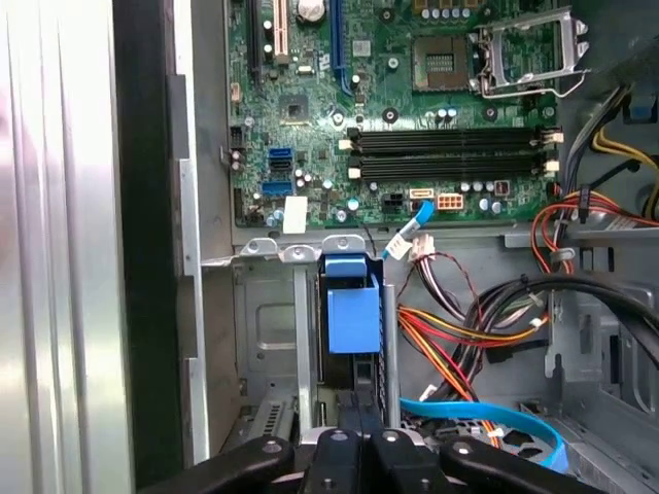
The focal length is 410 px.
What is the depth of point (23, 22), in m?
0.32
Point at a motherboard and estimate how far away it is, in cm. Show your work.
Position in the image: (365, 113)
Opposite edges: (230, 114), (555, 114)
Size in pixels = 555 - 230 = 325 px
Actual size: about 24.7 cm
Distance = focal length * actual size / size in pixels = 410 * 24.7 / 325 = 31.2 cm
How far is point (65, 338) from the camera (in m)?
0.33
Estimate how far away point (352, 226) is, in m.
0.31
